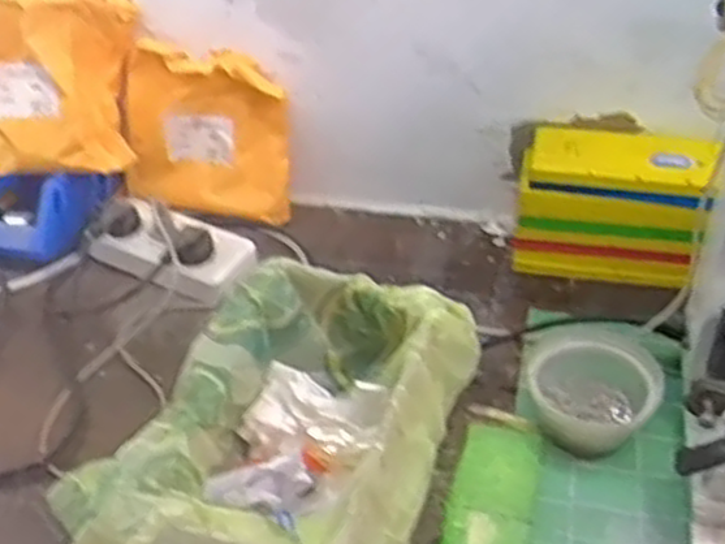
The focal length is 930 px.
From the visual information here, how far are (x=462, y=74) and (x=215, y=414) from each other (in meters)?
0.41

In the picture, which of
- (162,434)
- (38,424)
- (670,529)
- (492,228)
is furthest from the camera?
(492,228)

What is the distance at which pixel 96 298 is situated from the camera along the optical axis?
855 millimetres

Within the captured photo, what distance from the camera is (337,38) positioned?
0.85 meters

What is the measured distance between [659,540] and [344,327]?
0.27 metres

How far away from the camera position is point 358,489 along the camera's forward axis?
0.56m

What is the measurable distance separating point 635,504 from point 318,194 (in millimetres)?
454

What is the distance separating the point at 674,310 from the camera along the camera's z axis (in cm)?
72.5

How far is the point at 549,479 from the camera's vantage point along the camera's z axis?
66.4 cm

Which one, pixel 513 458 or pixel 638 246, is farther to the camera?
pixel 638 246

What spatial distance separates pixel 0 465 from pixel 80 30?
16.29 inches

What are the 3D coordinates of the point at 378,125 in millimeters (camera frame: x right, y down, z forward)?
(15, -142, 905)

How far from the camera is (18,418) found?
71.9 centimetres

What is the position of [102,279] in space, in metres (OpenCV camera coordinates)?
(-0.244, 0.007, 0.870)

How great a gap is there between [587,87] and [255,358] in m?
0.39

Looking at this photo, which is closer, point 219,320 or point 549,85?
point 219,320

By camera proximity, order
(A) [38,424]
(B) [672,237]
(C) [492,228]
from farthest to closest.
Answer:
(C) [492,228], (B) [672,237], (A) [38,424]

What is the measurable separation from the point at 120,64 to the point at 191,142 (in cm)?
9.8

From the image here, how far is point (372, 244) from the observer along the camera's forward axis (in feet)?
2.95

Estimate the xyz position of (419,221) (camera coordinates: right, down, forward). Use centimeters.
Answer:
(5.7, -5.0, 92.6)

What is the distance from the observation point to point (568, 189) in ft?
2.65

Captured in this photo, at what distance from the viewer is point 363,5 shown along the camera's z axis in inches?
32.51
